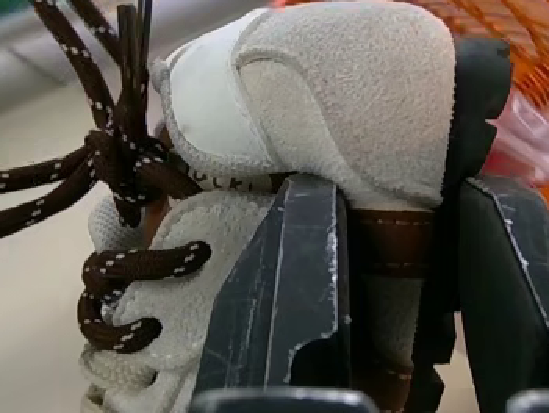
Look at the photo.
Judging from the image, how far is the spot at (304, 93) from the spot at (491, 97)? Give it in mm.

Approximately 29 mm.

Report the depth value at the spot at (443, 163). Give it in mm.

92 mm from the camera.

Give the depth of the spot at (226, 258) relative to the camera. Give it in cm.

I'd estimate 11.2 cm.

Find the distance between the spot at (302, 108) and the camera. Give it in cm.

Approximately 9.5 cm.

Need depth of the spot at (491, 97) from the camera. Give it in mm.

93 mm.

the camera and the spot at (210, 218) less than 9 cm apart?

No

